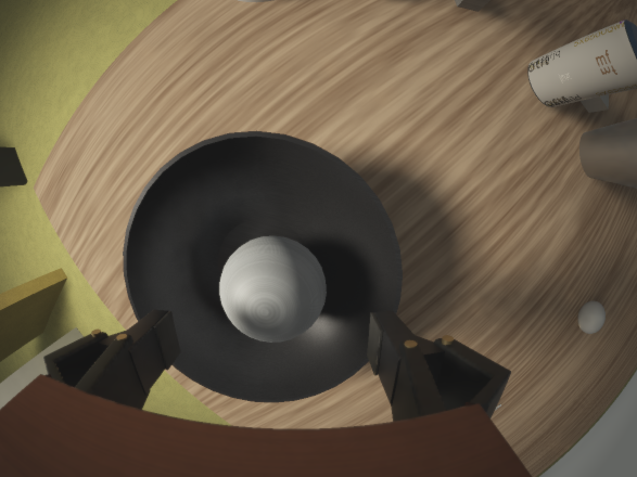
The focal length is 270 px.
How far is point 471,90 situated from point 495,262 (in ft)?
0.509

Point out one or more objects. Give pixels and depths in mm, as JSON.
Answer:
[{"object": "bowl", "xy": [240, 208], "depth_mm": 188}, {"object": "ball", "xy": [272, 288], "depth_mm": 133}]

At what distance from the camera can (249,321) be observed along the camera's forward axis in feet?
0.443

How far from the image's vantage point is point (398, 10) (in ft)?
0.545

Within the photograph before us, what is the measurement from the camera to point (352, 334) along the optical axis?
180mm

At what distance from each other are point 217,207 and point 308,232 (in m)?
0.068

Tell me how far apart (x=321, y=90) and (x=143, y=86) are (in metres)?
0.153

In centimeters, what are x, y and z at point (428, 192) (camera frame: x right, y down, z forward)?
(8.6, -3.6, 19.7)

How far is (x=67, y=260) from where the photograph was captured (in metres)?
0.914

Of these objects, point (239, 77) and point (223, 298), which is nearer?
point (223, 298)

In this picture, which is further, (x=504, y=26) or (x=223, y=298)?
(x=504, y=26)

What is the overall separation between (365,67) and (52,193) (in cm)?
32.5

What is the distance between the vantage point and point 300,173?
166mm

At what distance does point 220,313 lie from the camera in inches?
7.82

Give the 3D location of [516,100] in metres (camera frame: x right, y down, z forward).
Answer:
(0.188, -0.131, 0.183)

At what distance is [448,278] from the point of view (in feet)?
0.691

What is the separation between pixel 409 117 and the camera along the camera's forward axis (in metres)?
0.185

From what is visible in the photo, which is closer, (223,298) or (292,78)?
(223,298)
